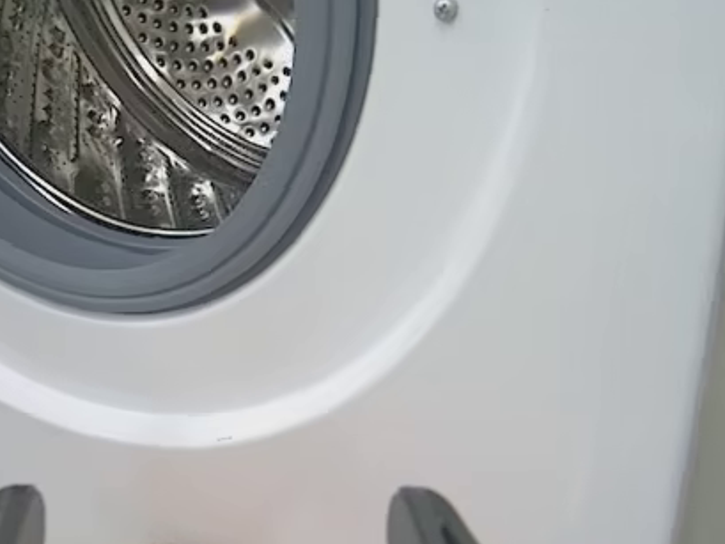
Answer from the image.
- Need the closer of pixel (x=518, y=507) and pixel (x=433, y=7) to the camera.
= pixel (x=433, y=7)
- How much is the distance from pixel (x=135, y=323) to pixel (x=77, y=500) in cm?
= 15.2
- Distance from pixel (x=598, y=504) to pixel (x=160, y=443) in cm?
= 23.5
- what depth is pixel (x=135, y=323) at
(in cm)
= 47.8
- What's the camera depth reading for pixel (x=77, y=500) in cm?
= 54.4
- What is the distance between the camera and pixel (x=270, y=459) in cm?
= 46.3
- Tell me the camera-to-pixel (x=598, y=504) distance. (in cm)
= 40.9
